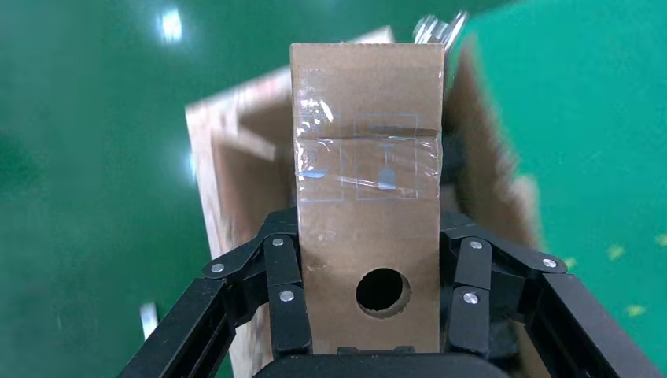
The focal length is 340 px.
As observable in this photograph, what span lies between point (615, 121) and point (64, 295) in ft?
3.230

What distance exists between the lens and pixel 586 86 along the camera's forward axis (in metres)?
0.470

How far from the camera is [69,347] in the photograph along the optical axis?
662 mm

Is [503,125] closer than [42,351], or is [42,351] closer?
[503,125]

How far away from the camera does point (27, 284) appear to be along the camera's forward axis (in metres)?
0.688

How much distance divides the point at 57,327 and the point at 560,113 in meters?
0.964

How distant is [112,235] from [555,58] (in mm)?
800

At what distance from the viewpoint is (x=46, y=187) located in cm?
68.3

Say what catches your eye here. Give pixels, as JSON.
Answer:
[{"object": "carton", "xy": [236, 182]}, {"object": "box", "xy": [366, 182]}]

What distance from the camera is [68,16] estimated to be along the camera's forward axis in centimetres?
68.0

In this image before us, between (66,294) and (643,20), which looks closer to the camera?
(643,20)

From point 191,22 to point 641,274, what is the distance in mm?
806

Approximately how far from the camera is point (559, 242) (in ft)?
1.531

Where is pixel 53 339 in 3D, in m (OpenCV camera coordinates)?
(-0.555, 0.289, 0.671)

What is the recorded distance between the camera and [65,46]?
0.680 metres

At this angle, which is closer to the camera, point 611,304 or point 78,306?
point 611,304

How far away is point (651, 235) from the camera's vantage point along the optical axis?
44.8 cm

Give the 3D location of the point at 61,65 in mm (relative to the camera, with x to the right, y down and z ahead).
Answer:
(-548, -256, 681)
